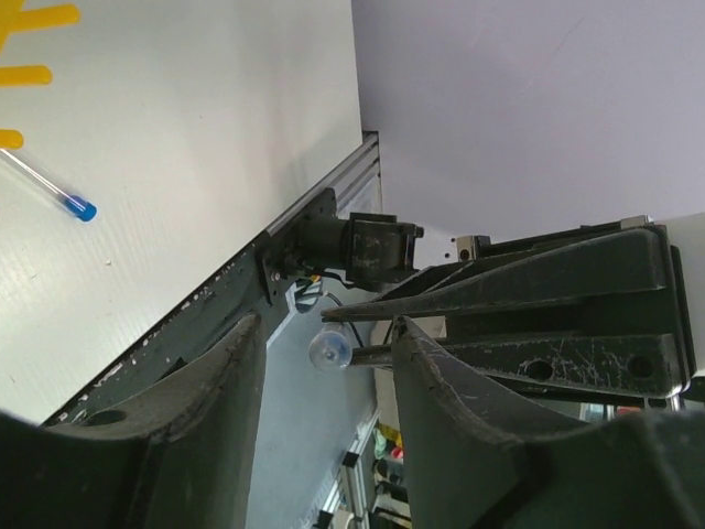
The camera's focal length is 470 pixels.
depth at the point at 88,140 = 0.308 metres.
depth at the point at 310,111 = 0.597 metres.
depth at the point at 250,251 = 0.504 metres.
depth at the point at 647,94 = 0.656 metres.
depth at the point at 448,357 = 0.106 metres.
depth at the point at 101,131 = 0.317 metres.
